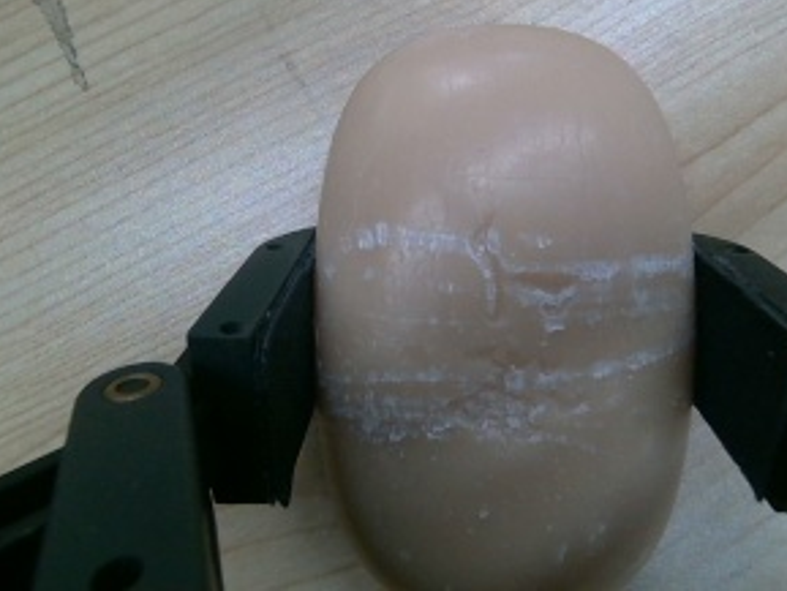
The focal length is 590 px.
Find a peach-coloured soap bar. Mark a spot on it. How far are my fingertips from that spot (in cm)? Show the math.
Where the fingertips would meet: pixel (489, 303), depth ~ 11.4 cm
Peach-coloured soap bar: pixel (505, 273), depth ~ 6.9 cm
Forward = object depth - fingertip depth = 6.9 - 11.4 = -4.5 cm
Right of the fingertips ~ -0.2 cm
Down from the fingertips ~ -0.6 cm
Total distance = sqrt(forward**2 + right**2 + down**2) = sqrt((-4.5)**2 + (-0.2)**2 + (-0.6)**2) = 4.5 cm
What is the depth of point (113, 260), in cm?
10.7
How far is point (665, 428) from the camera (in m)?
0.077
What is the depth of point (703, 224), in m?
0.106
